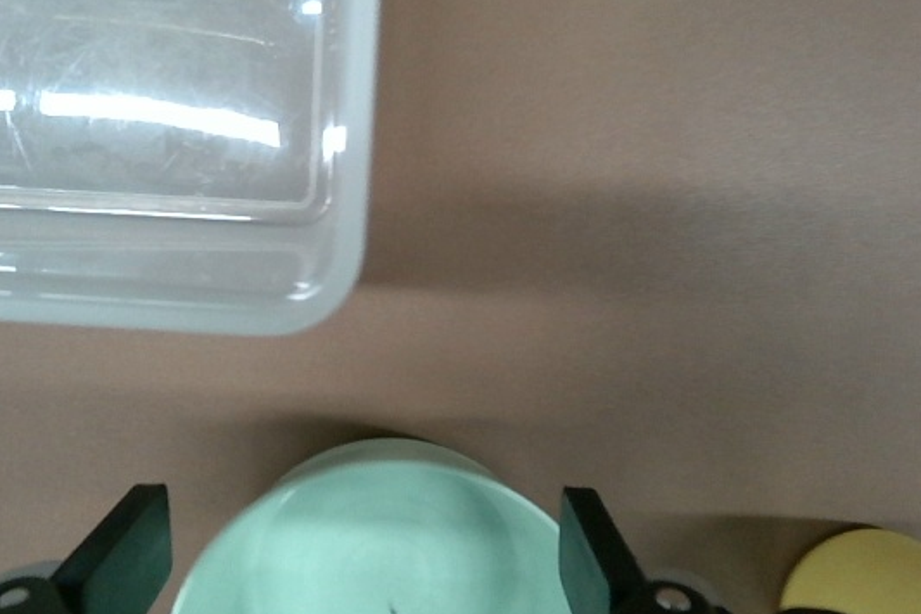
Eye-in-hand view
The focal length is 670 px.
How far ahead of your fingertips is the bowl at x=367, y=569, counting only the way the gripper faces?
Answer:
approximately 47 millimeters
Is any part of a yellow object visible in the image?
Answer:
Yes, at the lower right.
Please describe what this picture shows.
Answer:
A mint-green, round, open container lies between two dark gripper fingers on a brown surface, with a clear plastic item at the upper left and part of a rounded yellow object at the lower right.
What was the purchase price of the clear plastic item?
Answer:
The photo cannot show that.
Quick one: in the hand's frame, is the bowl at x=367, y=569 up or down from the tool line, and how far?
Answer:
down by 37 millimeters
